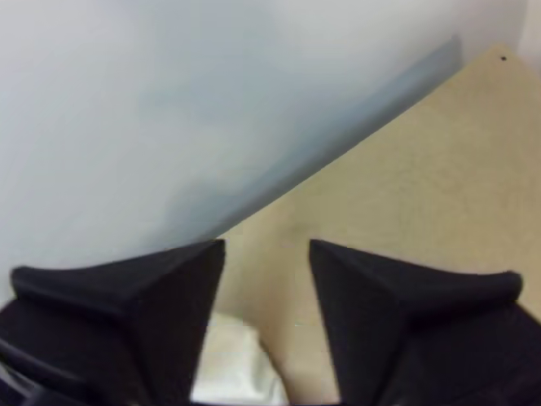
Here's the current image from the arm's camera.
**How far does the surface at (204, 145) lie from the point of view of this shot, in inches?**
9.9 inches

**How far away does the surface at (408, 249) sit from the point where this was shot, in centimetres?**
20.9 centimetres

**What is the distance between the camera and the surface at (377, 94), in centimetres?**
28.3 centimetres

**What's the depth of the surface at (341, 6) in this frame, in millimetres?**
182 millimetres

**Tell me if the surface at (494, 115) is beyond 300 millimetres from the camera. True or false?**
False

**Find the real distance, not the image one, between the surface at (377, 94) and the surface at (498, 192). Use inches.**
6.8 inches

